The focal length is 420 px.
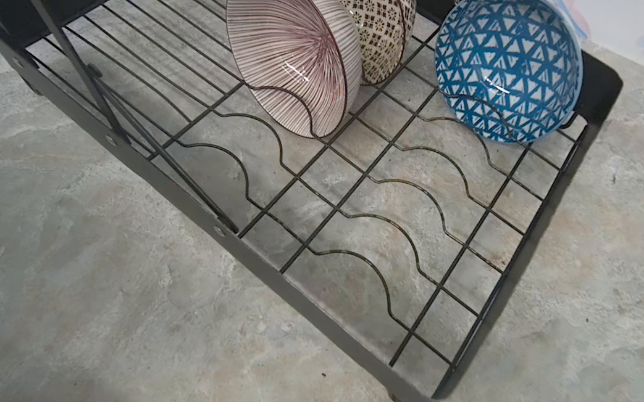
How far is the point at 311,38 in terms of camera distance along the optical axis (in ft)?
1.123

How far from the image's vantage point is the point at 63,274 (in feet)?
1.016

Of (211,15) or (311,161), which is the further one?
(211,15)

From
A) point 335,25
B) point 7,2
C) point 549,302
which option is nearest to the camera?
point 335,25

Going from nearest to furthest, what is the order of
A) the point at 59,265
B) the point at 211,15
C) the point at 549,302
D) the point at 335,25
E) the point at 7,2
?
the point at 335,25 < the point at 549,302 < the point at 59,265 < the point at 7,2 < the point at 211,15

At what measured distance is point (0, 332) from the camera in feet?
0.962

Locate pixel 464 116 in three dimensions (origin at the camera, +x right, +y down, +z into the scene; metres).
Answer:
(0.125, -0.069, 0.348)

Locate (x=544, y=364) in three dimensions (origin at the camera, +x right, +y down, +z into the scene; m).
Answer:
(0.155, 0.107, 0.265)

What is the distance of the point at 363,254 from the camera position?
0.303 meters

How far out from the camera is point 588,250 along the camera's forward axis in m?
0.303

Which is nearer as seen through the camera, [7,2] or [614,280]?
[614,280]

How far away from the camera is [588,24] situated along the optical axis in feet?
1.348

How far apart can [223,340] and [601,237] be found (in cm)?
29.8

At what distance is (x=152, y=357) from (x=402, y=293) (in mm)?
165

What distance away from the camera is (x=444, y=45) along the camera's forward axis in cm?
32.9

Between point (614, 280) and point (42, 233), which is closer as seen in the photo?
point (614, 280)

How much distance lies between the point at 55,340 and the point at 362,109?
0.258 m

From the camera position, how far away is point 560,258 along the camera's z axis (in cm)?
30.1

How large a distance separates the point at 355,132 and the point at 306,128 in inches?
1.55

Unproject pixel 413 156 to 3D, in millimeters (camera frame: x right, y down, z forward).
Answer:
(76, -34, 334)

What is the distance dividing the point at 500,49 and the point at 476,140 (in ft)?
0.255

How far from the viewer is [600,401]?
0.253 m

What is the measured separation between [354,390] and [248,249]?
0.369ft
